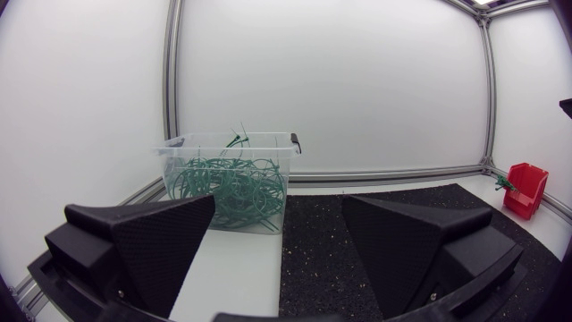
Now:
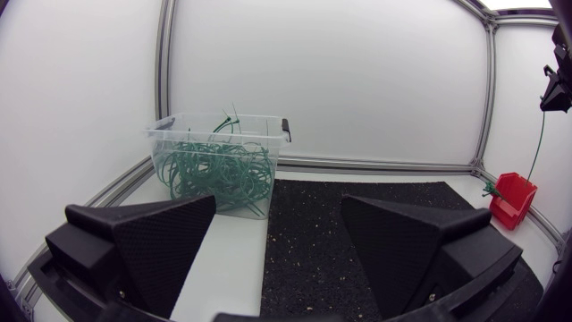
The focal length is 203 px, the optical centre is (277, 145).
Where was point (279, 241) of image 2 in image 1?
[294, 253]
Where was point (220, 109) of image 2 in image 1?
[229, 128]
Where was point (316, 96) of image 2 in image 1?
[323, 110]
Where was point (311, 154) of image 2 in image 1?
[321, 168]
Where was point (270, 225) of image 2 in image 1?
[285, 239]
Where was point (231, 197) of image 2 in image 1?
[244, 213]
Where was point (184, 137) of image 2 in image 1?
[195, 153]
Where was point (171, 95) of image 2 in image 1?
[179, 117]
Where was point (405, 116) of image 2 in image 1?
[411, 123]
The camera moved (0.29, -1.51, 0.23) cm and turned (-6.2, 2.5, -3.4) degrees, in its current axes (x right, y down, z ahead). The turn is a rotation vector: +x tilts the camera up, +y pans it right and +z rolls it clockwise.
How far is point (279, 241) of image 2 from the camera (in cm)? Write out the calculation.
Same point in image 1: (294, 253)
Lens distortion: too large to triangulate
Estimated depth ≈ 31.2 cm
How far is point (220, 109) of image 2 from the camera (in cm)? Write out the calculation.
Same point in image 1: (229, 128)
Lens distortion: small
With the camera's turn undone = (229, 128) rotated by (6.2, -2.5, 3.4) degrees = (220, 102)
Shift in y = 102 - 109 = -7 px, too small to triangulate
Estimated depth ≈ 60.7 cm
